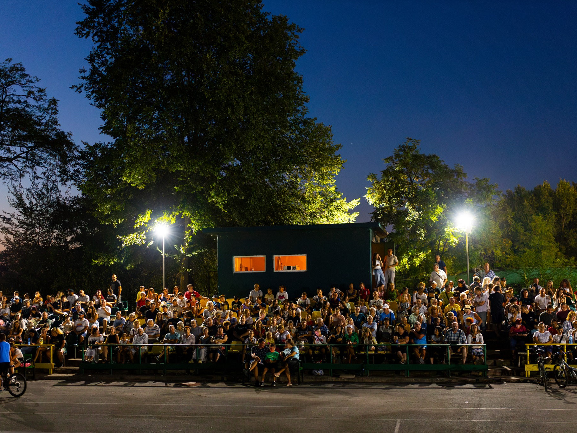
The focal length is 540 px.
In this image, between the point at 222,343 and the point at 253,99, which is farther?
the point at 253,99

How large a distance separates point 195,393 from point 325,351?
4.30 metres

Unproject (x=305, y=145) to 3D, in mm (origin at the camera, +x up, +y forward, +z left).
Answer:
(4180, 31338, -976)

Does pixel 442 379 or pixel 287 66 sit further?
pixel 287 66

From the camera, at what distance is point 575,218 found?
58.8 meters

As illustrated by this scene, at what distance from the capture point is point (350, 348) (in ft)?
52.5

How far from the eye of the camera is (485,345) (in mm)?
14999

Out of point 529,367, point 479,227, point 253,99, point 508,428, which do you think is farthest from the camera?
point 479,227

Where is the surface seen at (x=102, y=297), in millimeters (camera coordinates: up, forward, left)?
(-3272, 21796, 7558)

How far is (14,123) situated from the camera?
102 ft

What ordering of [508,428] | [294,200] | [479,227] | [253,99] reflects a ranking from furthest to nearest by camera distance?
1. [479,227]
2. [294,200]
3. [253,99]
4. [508,428]

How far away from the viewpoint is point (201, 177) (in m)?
27.4

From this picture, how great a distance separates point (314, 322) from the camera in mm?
17558

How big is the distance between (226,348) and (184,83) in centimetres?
1544

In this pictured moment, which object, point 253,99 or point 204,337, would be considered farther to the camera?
point 253,99

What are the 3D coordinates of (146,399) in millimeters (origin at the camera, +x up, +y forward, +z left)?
(-4540, 13303, 3521)

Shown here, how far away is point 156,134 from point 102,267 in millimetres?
13425

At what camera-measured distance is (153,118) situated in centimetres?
2629

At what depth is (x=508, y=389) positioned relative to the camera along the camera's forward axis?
45.3 ft

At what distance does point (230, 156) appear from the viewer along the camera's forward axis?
85.6 feet

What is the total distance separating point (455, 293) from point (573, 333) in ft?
16.3

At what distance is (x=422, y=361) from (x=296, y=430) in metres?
6.60

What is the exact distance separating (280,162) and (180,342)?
1386 cm
